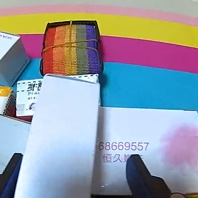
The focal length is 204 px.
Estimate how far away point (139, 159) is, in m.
0.105
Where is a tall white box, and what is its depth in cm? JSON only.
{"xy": [59, 149], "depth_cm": 10.1}
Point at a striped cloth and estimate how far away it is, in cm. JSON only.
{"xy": [145, 14], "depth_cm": 25.4}
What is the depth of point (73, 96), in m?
0.119
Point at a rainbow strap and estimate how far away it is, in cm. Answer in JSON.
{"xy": [70, 49], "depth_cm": 18.7}
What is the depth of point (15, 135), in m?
0.144
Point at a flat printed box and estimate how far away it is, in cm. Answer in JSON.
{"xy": [148, 149], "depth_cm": 13.3}
